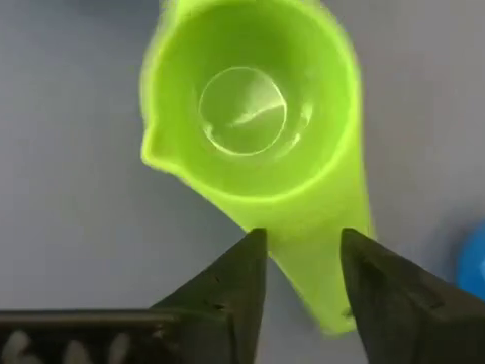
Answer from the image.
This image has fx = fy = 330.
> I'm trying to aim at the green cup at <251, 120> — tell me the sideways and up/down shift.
Left: 1.9 cm, up: 3.5 cm.
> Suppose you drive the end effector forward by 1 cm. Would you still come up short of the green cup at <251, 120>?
Yes.
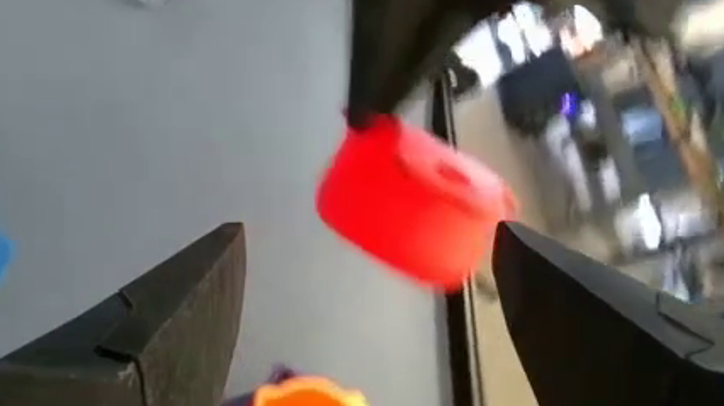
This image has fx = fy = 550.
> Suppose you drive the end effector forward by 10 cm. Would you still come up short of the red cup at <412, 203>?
No.
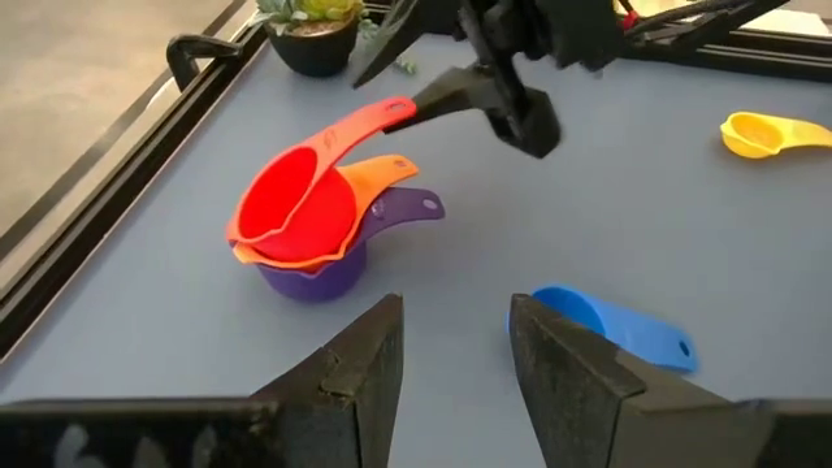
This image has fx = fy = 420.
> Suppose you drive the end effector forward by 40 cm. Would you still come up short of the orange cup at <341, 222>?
No.
